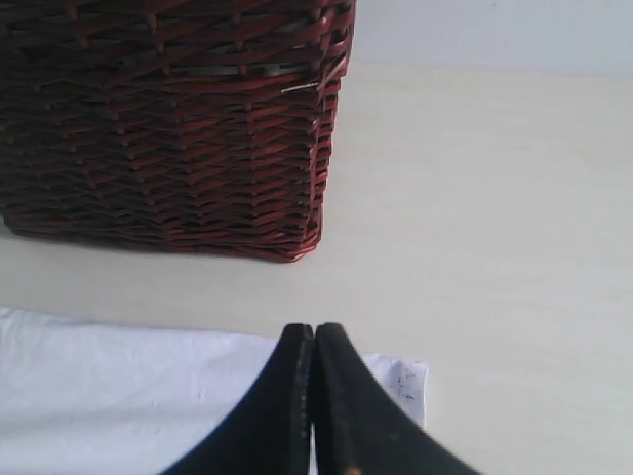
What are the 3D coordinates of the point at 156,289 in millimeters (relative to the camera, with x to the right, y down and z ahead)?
(-134, 44, 425)

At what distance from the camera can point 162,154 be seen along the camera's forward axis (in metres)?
0.322

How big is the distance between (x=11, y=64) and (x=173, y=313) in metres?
0.216

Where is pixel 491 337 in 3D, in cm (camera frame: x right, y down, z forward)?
(13.7, 7.8, 40.3)

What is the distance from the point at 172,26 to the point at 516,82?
444mm

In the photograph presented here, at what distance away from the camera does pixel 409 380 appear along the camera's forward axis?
0.383m

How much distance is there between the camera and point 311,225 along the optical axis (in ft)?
1.349

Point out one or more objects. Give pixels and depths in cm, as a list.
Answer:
- small printed label [404, 384]: 38.1 cm
- shirt [109, 395]: 37.0 cm

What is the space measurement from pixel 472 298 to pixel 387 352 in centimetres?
8.7

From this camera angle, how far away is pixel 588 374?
386mm

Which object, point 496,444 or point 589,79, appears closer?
point 496,444

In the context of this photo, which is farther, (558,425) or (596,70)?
(596,70)

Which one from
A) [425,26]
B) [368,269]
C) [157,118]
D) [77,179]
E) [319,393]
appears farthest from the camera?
[425,26]

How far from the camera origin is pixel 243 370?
1.269ft

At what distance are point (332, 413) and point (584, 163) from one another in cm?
50.2

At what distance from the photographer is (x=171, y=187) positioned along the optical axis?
353 mm

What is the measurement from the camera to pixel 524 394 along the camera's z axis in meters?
0.378

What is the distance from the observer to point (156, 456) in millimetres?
353
